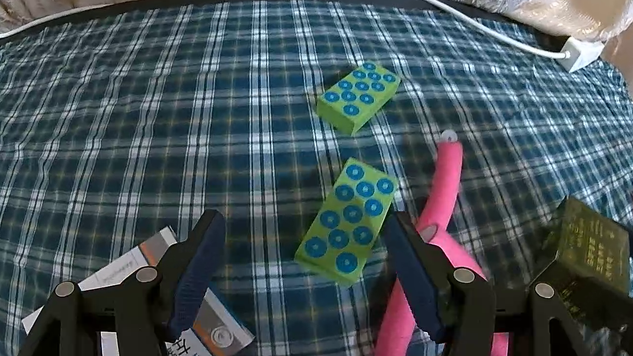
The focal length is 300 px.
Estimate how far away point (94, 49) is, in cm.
22.6
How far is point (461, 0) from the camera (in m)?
0.32
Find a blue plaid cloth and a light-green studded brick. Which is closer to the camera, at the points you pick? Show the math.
Blue plaid cloth: pixel (59, 145), depth ≈ 15.9 cm
Light-green studded brick: pixel (352, 101), depth ≈ 18.5 cm
Compare the depths: 15.9 < 18.5
Closer to the camera: blue plaid cloth
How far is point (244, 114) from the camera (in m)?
0.19
